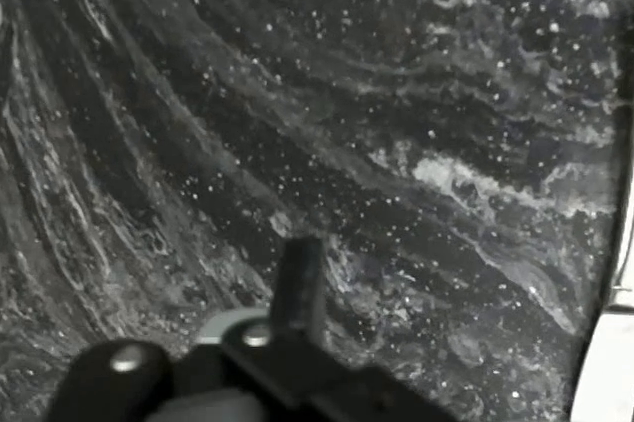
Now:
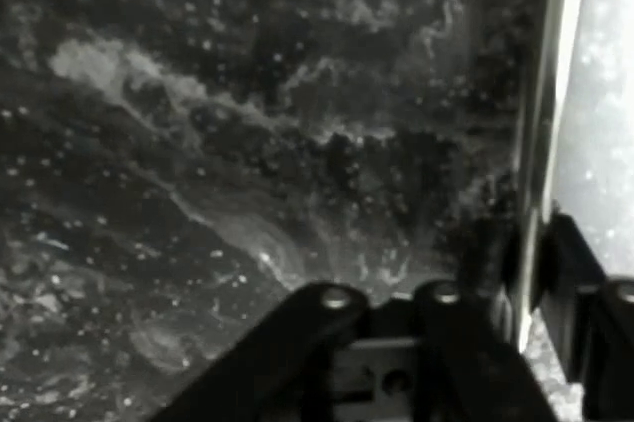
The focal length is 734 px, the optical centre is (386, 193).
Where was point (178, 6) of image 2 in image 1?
[484, 137]
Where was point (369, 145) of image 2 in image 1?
[600, 217]
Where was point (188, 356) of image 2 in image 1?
[482, 355]
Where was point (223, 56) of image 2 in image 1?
[509, 164]
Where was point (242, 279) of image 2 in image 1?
[518, 304]
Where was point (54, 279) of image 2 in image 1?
[406, 299]
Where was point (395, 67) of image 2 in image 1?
[615, 167]
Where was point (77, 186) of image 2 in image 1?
[423, 242]
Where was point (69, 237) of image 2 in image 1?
[416, 273]
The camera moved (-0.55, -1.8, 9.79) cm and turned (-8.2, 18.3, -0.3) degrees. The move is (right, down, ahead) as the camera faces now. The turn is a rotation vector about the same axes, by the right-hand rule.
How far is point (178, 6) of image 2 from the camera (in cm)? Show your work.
Match in image 1: (484, 137)
Lens distortion: small
Without the rotation = (484, 137) rotated by (8.2, -18.3, 0.3) degrees = (247, 27)
Shift in x = 247 - 178 = 69 px
Pixels from centre = 247 - 386 = -139 px
Depth = (focal length · move right - pixels from centre · move ahead) / shift = (734 · (-0.55) - (-139) · 9.79) / 69 = (-403.7 - (-1360.81)) / 69 = 957.11 / 69 = 13.9 cm
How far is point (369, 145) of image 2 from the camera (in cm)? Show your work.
Match in image 1: (600, 217)
Lens distortion: small
Without the rotation = (600, 217) rotated by (8.2, -18.3, 0.3) degrees = (360, 112)
Shift in y = 112 - 145 = -33 px
Pixels from centre = 112 - 193 = -81 px
Depth = (focal length · move down - pixels from centre · move ahead) / shift = (734 · (-1.8) - (-81) · 9.79) / (-33) = (-1321.2 - (-792.99)) / (-33) = -528.21 / (-33) = 16.0 cm
